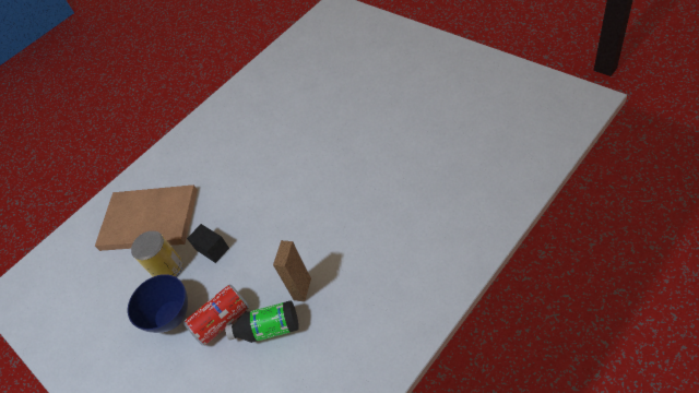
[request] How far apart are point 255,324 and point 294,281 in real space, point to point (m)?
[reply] 0.115 m
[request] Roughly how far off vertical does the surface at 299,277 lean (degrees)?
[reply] 0°
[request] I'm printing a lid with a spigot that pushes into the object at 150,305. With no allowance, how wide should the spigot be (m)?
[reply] 0.121 m
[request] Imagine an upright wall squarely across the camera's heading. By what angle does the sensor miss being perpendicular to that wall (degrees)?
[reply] 38°
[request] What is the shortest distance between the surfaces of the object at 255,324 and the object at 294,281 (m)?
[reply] 0.017 m
